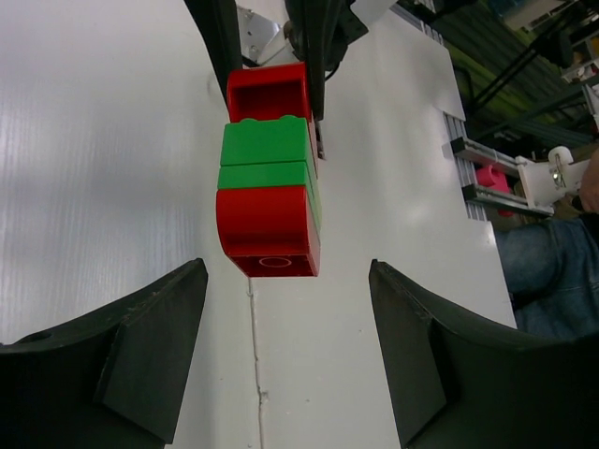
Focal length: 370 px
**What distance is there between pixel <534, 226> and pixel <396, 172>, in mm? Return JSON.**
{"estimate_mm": 534}

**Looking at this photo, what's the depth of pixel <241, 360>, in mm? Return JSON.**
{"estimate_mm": 365}

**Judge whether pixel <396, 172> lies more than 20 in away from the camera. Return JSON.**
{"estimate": true}

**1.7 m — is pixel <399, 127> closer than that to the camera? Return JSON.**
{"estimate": true}

